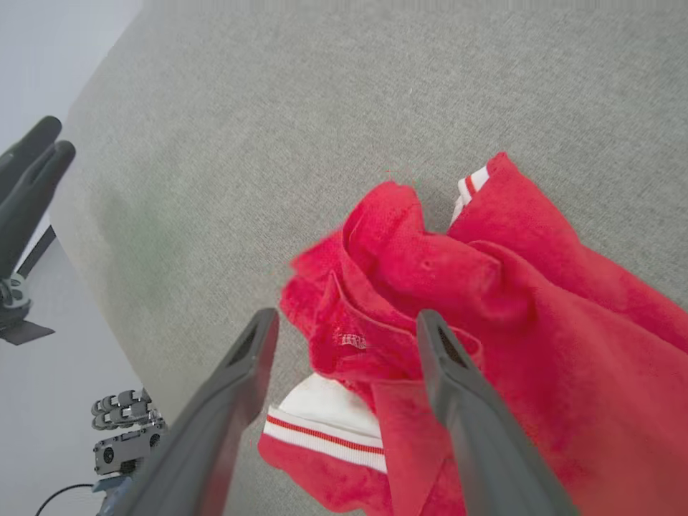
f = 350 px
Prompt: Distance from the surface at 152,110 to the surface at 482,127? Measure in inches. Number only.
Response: 11.3

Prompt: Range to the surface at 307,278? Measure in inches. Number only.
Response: 7.4

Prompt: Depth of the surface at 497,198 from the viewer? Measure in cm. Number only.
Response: 15.2

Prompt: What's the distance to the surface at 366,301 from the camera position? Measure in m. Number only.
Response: 0.140

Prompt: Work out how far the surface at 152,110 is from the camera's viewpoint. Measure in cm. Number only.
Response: 31.7

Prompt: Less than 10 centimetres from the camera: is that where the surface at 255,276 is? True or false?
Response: False

